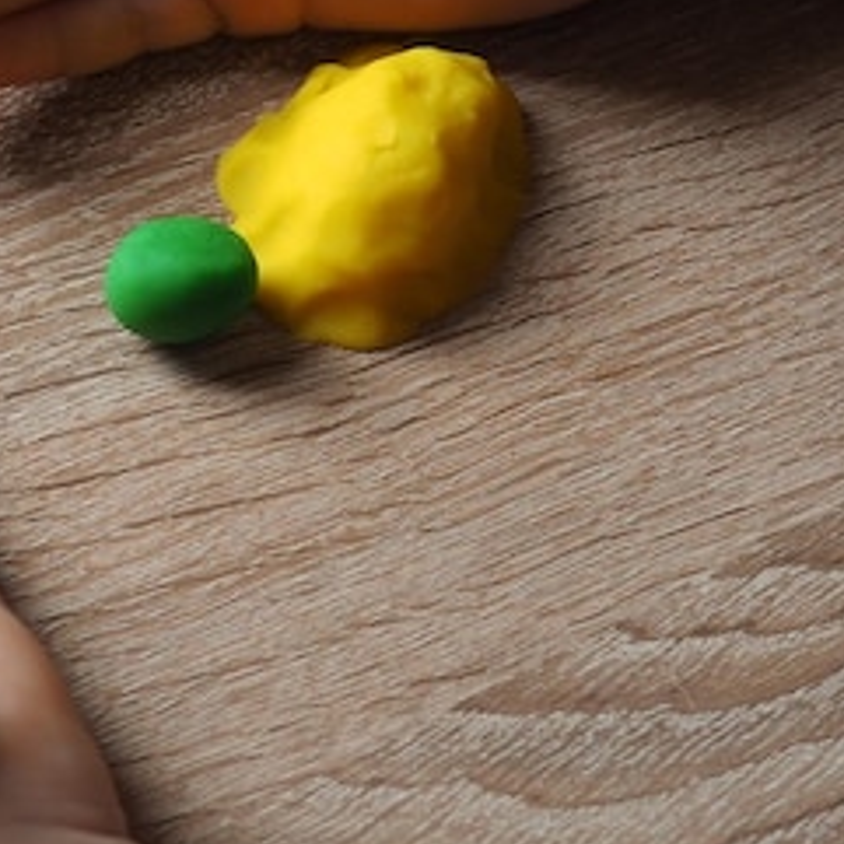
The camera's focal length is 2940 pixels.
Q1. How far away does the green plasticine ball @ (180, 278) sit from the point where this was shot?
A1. 40.3 cm.

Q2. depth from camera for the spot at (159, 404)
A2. 41.1 cm.

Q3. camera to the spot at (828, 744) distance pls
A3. 38.0 cm.

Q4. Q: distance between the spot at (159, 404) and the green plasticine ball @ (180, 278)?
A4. 2.0 cm.

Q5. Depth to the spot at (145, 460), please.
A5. 40.6 cm.

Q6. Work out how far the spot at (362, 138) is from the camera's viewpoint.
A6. 41.4 cm.

